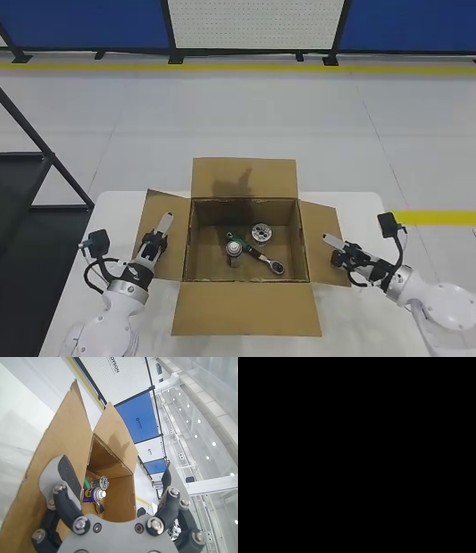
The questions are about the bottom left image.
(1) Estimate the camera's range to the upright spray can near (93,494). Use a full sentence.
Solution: From where the picture was taken, the upright spray can near (93,494) is about 27.5 cm away.
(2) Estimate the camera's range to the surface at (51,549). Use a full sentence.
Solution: From where the picture was taken, the surface at (51,549) is about 5.6 cm away.
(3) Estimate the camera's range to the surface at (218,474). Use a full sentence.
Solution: From where the picture was taken, the surface at (218,474) is about 489.5 cm away.
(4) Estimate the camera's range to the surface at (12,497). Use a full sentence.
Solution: From where the picture was taken, the surface at (12,497) is about 19.6 cm away.
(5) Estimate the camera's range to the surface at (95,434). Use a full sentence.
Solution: From where the picture was taken, the surface at (95,434) is about 26.3 cm away.
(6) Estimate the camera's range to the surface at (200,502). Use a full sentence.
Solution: From where the picture was taken, the surface at (200,502) is about 532.6 cm away.
